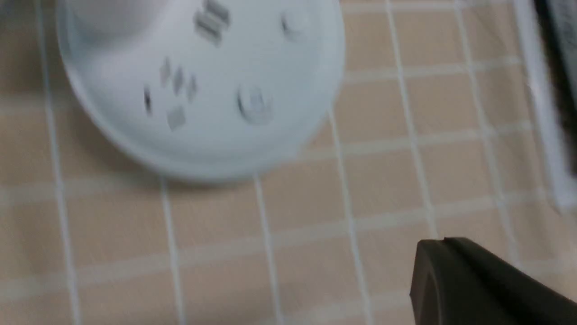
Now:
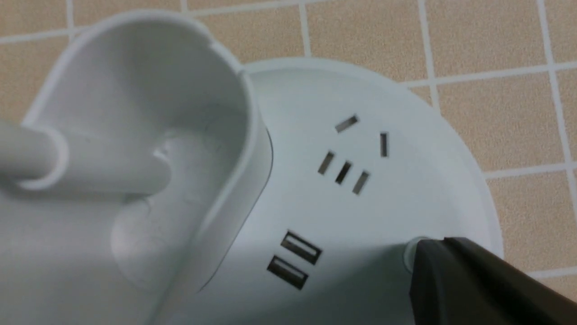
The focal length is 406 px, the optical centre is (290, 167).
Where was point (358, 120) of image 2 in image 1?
out of view
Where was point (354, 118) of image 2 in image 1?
out of view
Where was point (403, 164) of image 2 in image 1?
out of view
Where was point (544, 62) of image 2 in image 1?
out of view
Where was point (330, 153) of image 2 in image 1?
out of view
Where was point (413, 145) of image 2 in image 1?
out of view
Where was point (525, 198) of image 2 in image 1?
[361, 39]
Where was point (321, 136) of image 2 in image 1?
out of view
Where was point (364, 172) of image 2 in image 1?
out of view
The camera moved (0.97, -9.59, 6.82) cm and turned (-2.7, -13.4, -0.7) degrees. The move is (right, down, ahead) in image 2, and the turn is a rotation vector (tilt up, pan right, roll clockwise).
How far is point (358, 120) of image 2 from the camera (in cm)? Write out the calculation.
Match in image 1: out of view, so can't triangulate
Depth by eye ~ 12.2 cm
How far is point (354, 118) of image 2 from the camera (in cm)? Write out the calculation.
Match in image 1: out of view, so can't triangulate
Depth by eye ~ 12.2 cm
